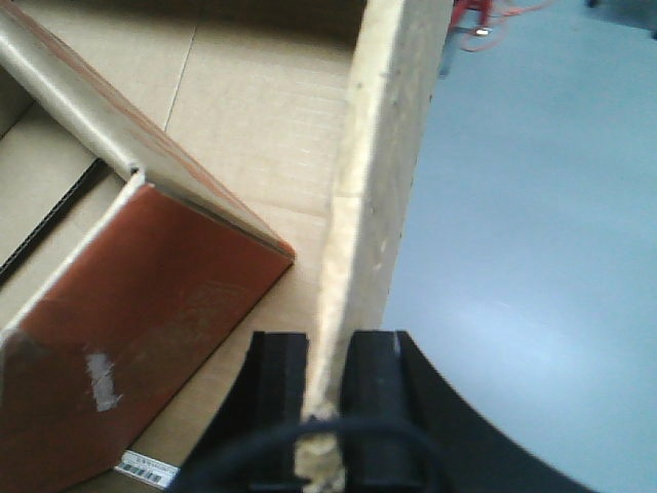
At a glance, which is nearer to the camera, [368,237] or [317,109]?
[368,237]

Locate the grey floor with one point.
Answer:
[513,205]

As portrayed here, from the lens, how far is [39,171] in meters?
0.295

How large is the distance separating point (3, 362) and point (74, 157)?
0.164m

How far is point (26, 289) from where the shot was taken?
11.23 inches

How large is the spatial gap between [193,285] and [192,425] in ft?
0.301

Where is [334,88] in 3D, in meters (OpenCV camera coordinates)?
(0.003, -0.080, 0.291)

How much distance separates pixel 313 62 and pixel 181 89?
0.275 feet

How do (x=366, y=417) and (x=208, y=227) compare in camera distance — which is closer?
(x=366, y=417)

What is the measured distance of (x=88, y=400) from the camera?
22.1 cm

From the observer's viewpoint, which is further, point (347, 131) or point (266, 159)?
point (266, 159)

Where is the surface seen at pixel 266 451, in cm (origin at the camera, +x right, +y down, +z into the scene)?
(-1.0, 3.6, 8.3)

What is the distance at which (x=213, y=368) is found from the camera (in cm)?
27.8

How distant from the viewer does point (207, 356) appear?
10.90 inches

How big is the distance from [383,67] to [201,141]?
0.202 metres

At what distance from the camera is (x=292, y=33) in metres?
0.308

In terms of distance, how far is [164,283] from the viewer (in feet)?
0.708

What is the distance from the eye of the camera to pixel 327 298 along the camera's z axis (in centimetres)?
11.5
